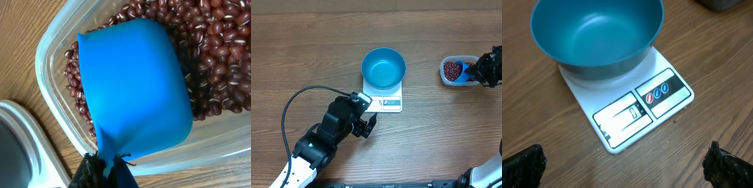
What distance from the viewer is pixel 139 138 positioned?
108 mm

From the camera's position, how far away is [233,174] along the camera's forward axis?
7.59 inches

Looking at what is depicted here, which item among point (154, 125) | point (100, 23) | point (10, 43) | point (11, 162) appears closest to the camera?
point (154, 125)

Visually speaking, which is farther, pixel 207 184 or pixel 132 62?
pixel 207 184

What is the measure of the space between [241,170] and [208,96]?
95 mm

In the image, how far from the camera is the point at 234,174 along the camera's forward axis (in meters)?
0.19

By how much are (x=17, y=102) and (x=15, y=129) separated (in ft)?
0.21

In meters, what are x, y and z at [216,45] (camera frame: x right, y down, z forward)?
(0.048, -0.026, 0.119)

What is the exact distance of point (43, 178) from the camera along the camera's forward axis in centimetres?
33.5

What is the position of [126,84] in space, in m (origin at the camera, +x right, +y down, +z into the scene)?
(0.000, -0.005, 0.108)

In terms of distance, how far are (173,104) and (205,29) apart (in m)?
0.05

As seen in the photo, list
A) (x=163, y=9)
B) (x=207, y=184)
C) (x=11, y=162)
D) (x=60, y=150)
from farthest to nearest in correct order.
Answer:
(x=60, y=150) → (x=11, y=162) → (x=207, y=184) → (x=163, y=9)

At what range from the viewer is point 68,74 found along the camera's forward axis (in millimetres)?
172

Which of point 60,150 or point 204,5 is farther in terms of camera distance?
point 60,150

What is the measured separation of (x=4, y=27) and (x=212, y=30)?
284 mm

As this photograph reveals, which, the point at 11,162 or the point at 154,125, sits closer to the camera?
the point at 154,125

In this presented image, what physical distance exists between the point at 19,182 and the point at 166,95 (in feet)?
0.86

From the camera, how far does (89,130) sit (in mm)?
176

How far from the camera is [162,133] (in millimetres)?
111

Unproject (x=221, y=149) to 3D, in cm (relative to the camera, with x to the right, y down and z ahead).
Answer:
(5.0, 2.9, 11.9)

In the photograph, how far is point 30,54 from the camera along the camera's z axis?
0.28 m

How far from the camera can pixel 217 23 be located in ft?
0.38

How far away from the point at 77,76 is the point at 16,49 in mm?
179
